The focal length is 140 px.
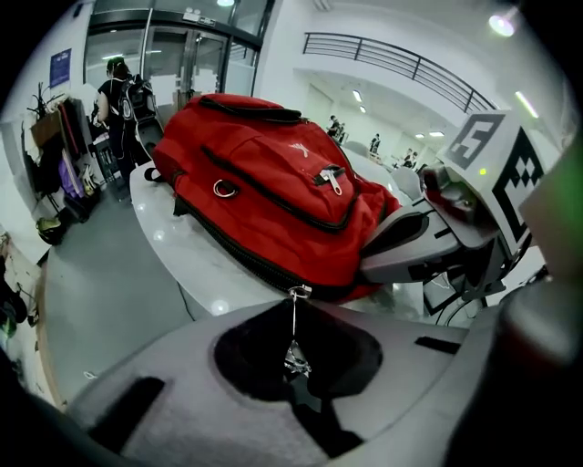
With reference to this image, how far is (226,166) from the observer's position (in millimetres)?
153

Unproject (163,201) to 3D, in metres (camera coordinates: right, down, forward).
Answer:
(-0.193, -0.048, 0.162)

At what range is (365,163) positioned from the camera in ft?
2.239

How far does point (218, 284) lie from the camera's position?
0.114m

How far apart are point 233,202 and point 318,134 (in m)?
0.226

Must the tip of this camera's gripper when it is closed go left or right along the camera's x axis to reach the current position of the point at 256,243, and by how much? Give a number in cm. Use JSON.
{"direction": "left", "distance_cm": 4.1}

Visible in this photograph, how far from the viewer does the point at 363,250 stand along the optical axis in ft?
0.456

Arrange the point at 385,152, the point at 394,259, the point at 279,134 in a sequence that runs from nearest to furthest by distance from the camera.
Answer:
the point at 394,259, the point at 279,134, the point at 385,152

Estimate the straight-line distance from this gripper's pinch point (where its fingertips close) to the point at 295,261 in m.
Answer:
0.033

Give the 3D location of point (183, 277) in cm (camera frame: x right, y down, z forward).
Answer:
(-10.3, 4.4, 10.9)

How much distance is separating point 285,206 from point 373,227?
0.124 metres

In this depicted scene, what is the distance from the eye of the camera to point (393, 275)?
0.101 meters

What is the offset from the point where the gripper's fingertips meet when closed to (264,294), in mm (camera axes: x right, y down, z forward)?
(-32, 3, 9)

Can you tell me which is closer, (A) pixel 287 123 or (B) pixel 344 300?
(B) pixel 344 300

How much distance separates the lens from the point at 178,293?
3.96 inches

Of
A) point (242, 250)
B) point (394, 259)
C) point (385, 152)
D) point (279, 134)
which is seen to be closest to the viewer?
point (394, 259)

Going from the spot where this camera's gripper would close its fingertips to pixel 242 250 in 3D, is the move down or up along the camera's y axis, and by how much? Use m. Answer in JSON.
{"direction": "up", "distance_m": 0.036}

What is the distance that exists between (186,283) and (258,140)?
181 mm

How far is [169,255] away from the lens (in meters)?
0.118

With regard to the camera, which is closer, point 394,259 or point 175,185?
point 394,259

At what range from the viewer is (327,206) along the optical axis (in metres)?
0.159

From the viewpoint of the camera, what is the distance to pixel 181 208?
0.152 m

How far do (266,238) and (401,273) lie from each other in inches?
5.01

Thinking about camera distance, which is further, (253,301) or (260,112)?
(260,112)

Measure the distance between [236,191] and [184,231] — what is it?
8.0cm

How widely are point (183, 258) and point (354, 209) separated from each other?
0.713ft

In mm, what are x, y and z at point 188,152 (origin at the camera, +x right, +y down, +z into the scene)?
(-143, -111, 150)
